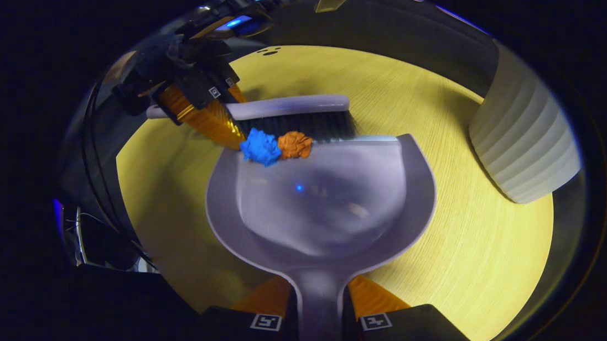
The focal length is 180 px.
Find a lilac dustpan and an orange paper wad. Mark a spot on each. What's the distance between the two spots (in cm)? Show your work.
Lilac dustpan: at (323, 206), depth ≈ 16.0 cm
Orange paper wad: at (294, 145), depth ≈ 16.4 cm
Gap across the image ≈ 7.2 cm
Depth gap = 16.4 - 16.0 = 0.4 cm
Distance = √(gap across the image² + depth gap²) = √(7.2² + 0.4²) = 7.2 cm
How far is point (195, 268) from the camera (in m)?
0.14
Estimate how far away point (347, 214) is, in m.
0.15
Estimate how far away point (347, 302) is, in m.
0.09
